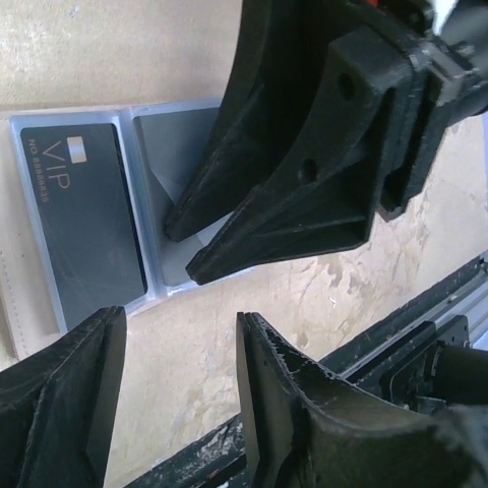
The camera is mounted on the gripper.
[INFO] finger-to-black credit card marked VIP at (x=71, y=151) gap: 91 mm
